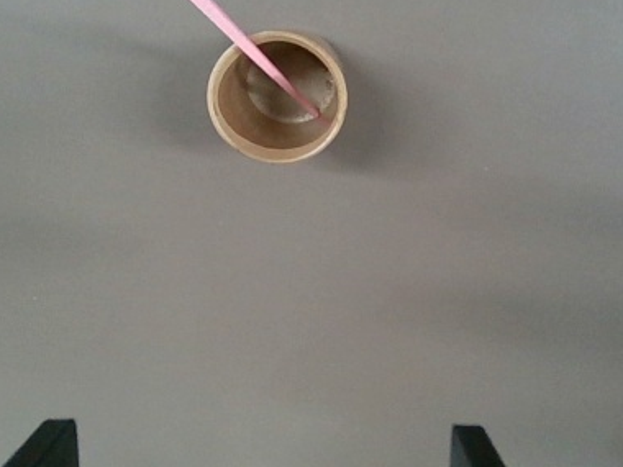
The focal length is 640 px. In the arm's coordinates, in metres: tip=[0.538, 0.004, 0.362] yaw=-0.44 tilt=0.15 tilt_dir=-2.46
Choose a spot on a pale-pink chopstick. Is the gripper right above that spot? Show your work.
Pale-pink chopstick: pixel (241, 40)
Spot straight below the gripper: (323, 168)
Error right in the image: about -0.039 m
Error up in the image: about 0.101 m
Image right, in the arm's axes = (cos(yaw), sin(yaw)) = (cos(-0.44), sin(-0.44)) = (0.905, -0.426)
Image up, in the arm's axes = (-sin(yaw), cos(yaw)) = (0.426, 0.905)
Move = error right * image right + error up * image up = -0.039 * (0.905, -0.426) + 0.101 * (0.426, 0.905) = (0.008, 0.108) m
Goal = tip + move = (0.538, 0.004) + (0.008, 0.108) = (0.546, 0.112) m
Distance to move = sqrt(0.008^2 + 0.108^2) = 0.108 m
Lined up (within 0.02 m)? 0.108 >= 0.02, so no
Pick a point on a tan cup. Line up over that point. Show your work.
Tan cup: pixel (277, 120)
Spot straight below the gripper: (323, 168)
Error right in the image: about -0.034 m
Error up in the image: about 0.042 m
Image right, in the arm's axes = (cos(yaw), sin(yaw)) = (cos(-0.44), sin(-0.44)) = (0.905, -0.426)
Image up, in the arm's axes = (-sin(yaw), cos(yaw)) = (0.426, 0.905)
Move = error right * image right + error up * image up = -0.034 * (0.905, -0.426) + 0.042 * (0.426, 0.905) = (-0.013, 0.052) m
Goal = tip + move = (0.538, 0.004) + (-0.013, 0.052) = (0.525, 0.056) m
Distance to move = sqrt((-0.013)^2 + 0.052^2) = 0.054 m
Lined up before the move (within 0.02 m)? 0.054 >= 0.02, so no
